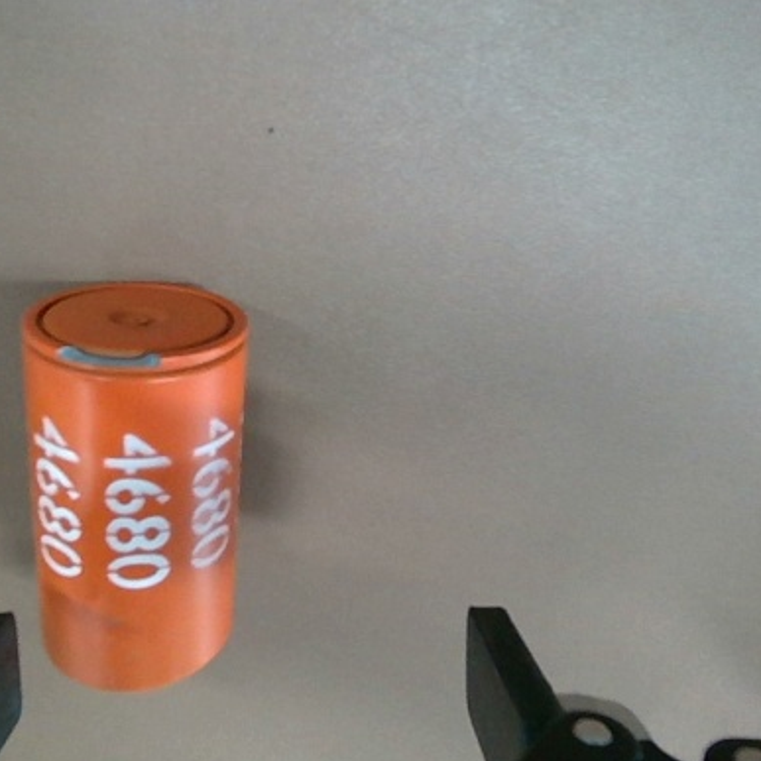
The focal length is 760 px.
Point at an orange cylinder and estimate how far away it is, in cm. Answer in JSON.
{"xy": [134, 364], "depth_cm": 14.2}
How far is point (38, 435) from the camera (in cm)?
15.2
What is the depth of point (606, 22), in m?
0.171
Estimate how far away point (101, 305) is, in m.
0.162
